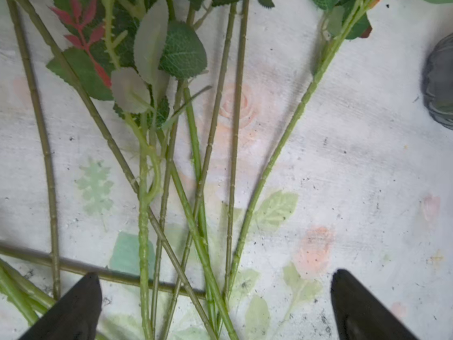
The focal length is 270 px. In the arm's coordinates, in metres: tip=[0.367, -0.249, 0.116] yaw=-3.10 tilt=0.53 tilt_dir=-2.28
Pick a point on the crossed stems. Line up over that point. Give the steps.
Crossed stems: pixel (142, 213)
Where the gripper would land: (165, 199)
Offset right in the picture ≈ -0.017 m
Offset up in the picture ≈ -0.001 m
Picture right, in the arm's axes = (cos(yaw), sin(yaw)) = (cos(-3.10), sin(-3.10)) = (-0.999, -0.042)
Picture up, in the arm's axes = (-sin(yaw), cos(yaw)) = (0.042, -0.999)
Move = offset right × picture right + offset up × picture up = -0.017 × (-0.999, -0.042) + (-0.001) × (0.042, -0.999) = (0.017, 0.002) m
Goal = tip + move = (0.367, -0.249) + (0.017, 0.002) = (0.384, -0.247) m
Distance to move = √(0.017² + 0.002²) = 0.017 m
Lined up before moving (within 0.02 m)? 0.017 < 0.02, so yes
